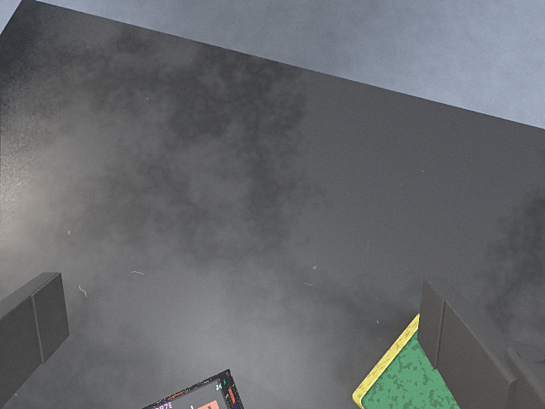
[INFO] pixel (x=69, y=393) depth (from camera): 25.6cm
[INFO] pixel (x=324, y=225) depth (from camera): 29.7cm
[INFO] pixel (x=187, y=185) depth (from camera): 30.3cm
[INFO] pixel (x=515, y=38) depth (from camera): 121.4cm
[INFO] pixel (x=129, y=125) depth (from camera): 31.8cm
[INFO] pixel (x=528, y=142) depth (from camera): 32.4cm
